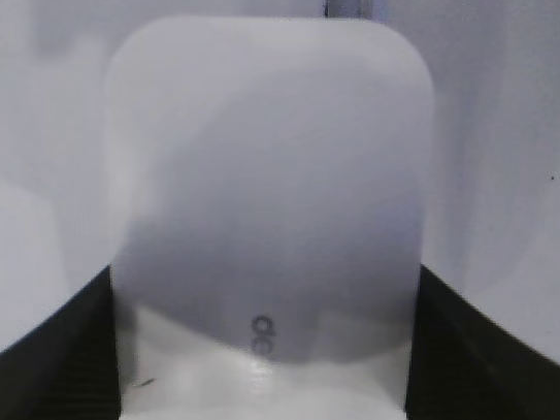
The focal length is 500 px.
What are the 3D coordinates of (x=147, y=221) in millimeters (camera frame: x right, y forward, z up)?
(-26, 99, -2)

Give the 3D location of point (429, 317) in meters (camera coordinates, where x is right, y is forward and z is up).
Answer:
(0.028, 0.096, -0.020)

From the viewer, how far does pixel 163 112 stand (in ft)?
0.309

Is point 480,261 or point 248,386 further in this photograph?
point 480,261

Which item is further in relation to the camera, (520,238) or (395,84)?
(520,238)

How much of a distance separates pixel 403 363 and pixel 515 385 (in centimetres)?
3.7

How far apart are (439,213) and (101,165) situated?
0.377 feet

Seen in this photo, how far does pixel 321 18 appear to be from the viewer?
0.157 meters

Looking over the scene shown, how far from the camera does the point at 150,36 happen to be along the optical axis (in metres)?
0.092

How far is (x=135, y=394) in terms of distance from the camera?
4.34 inches

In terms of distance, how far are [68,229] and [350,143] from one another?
0.341 feet

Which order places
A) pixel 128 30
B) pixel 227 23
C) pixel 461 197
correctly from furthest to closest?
pixel 461 197 → pixel 128 30 → pixel 227 23

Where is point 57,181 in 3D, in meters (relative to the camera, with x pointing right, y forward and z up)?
(-0.069, 0.156, 0.009)

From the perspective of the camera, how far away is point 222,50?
92 mm

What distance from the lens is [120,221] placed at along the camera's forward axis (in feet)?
0.327

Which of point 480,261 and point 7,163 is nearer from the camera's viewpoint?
point 7,163

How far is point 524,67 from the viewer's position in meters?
0.173

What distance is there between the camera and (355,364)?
0.109 meters

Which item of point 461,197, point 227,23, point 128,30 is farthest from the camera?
point 461,197

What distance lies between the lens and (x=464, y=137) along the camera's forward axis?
17.5 centimetres

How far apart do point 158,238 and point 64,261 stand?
0.076 metres

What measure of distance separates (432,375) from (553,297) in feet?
0.394

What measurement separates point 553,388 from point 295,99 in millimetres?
61
